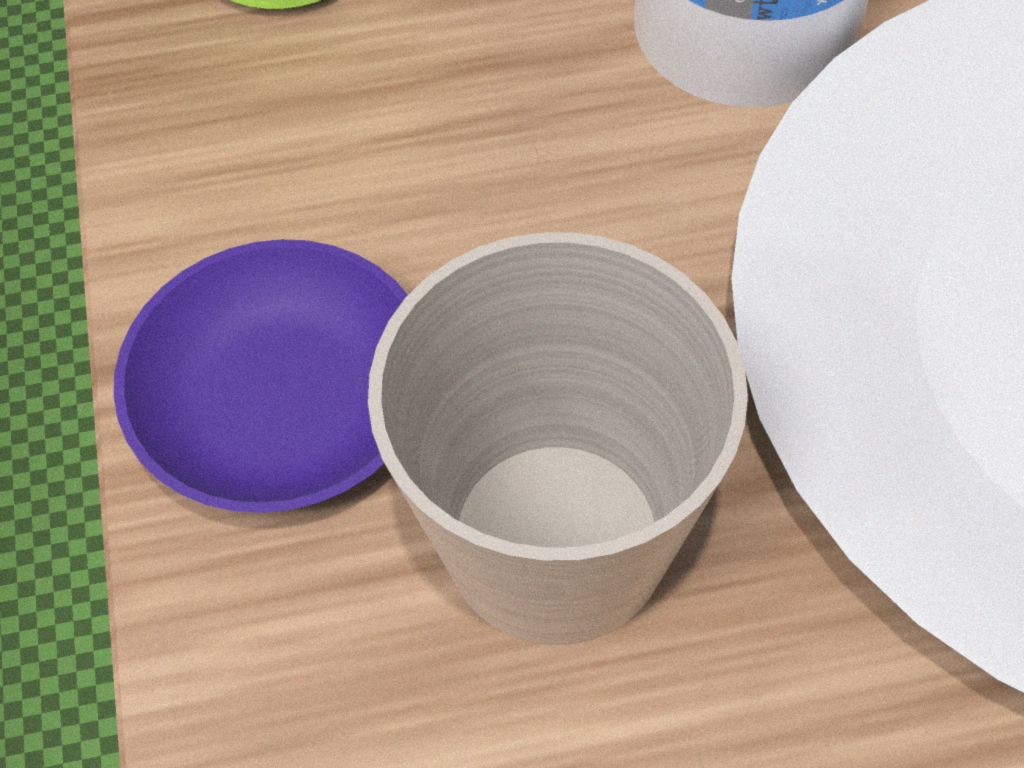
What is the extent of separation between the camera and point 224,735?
397 mm

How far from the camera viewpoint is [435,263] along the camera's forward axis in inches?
18.53

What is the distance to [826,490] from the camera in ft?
1.329

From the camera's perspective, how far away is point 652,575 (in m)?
0.371

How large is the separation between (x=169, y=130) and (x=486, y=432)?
0.538ft

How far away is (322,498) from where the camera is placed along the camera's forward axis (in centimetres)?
41.0

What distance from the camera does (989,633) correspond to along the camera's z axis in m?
0.385

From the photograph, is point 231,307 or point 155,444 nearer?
point 155,444

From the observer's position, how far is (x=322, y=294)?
45.6 centimetres

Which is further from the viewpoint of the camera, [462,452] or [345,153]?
[345,153]

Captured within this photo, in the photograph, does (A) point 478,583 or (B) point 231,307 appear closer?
(A) point 478,583

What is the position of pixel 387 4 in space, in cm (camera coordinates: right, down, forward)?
(-4.3, -13.0, 52.5)

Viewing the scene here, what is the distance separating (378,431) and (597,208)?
0.527ft

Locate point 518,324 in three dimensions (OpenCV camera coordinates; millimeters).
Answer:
(2, -15, 391)

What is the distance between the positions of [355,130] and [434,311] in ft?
0.483

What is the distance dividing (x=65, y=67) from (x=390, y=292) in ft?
3.465

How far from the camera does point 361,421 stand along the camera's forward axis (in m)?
0.438
